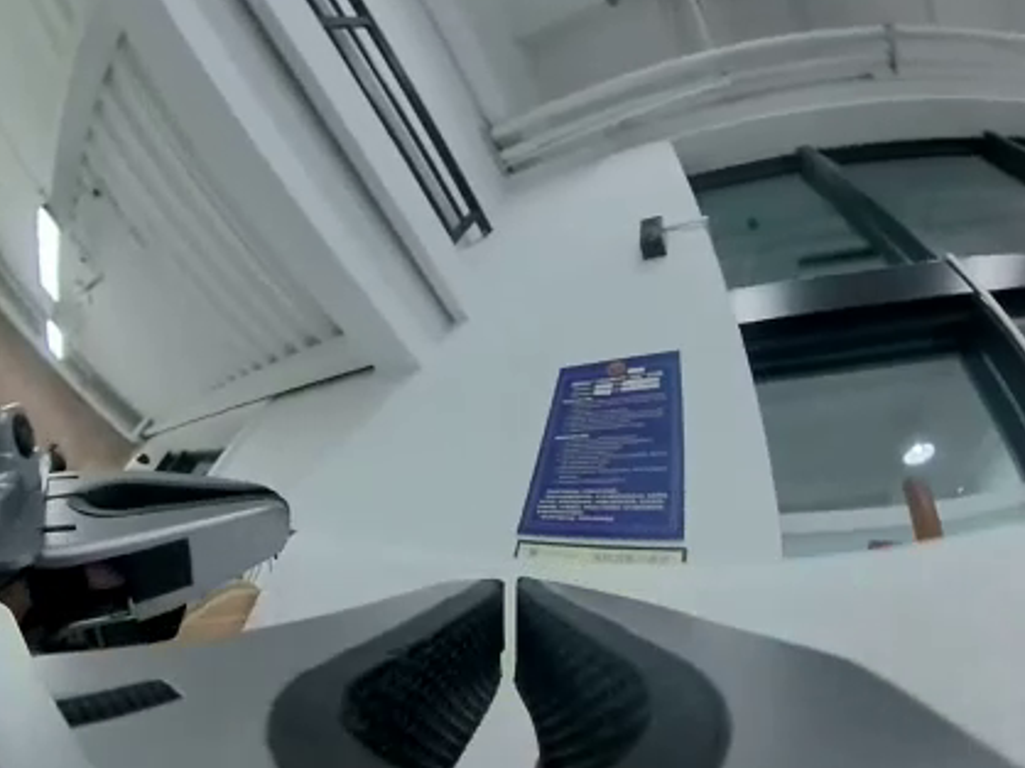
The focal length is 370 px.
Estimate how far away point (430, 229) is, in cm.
135.9
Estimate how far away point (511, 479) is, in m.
0.782
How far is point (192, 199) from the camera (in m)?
1.384
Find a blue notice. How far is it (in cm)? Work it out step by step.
Position in the image: (614, 447)
Endpoints: (538, 451), (682, 451)
Size in the image = 682 − 538 = 144 px
Real size ≈ 29.4 cm
Distance = focal length × real size / size in the image = 370 × 29.4 / 144 = 75.5 cm
